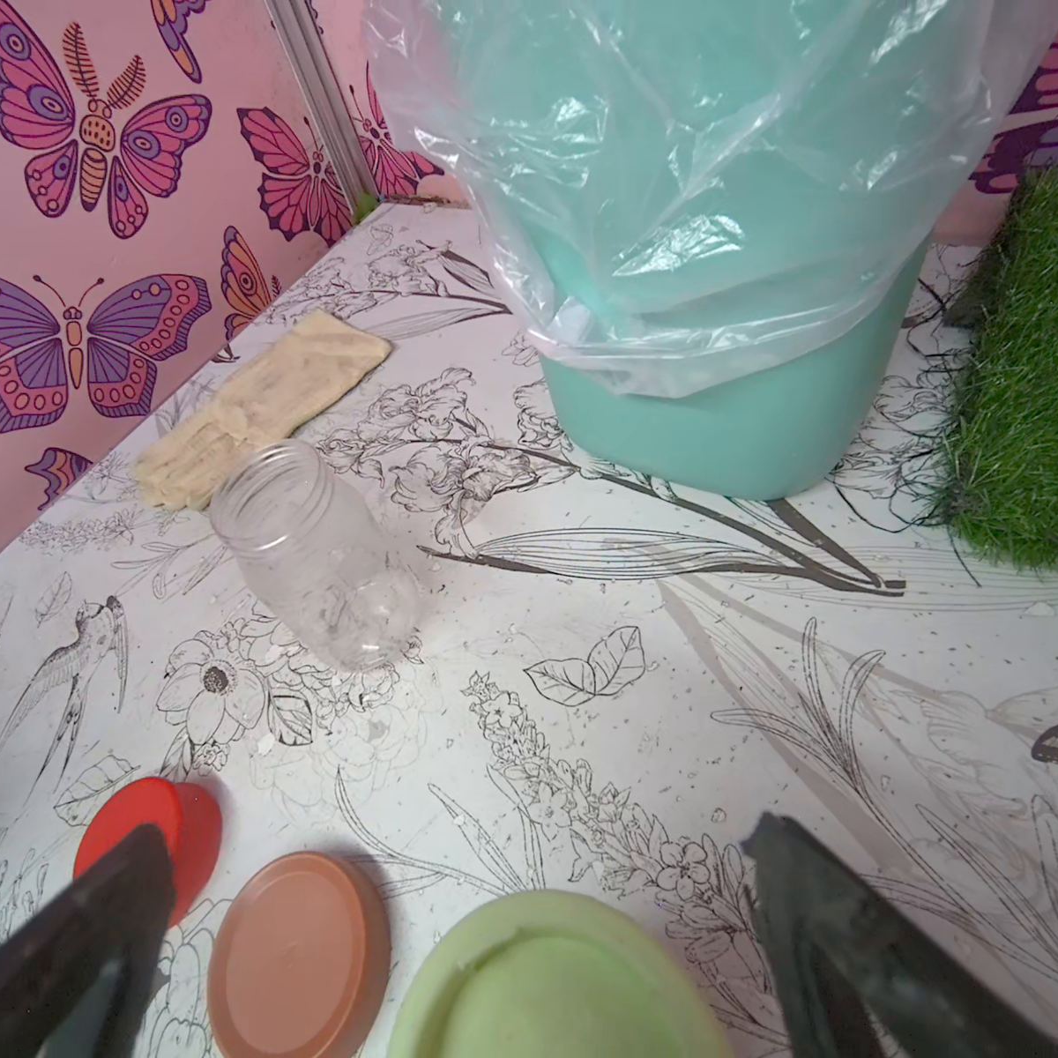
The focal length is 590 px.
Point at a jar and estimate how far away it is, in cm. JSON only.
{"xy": [324, 567], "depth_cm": 29.6}
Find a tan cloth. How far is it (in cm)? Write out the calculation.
Pixel: (324, 354)
Endpoints: (144, 499), (356, 329)
Span in the image = √((356 - 144)² + (499 - 329)²) = 272 px
True span ≈ 24.6 cm
Depth = focal length × true span / span in the image = 590 × 24.6 / 272 = 53.4 cm
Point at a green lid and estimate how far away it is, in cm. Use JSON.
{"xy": [547, 975], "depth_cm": 14.5}
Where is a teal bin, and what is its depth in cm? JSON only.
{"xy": [753, 438], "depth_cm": 30.7}
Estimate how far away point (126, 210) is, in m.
0.629
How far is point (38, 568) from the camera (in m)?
0.532
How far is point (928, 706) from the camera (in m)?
0.264
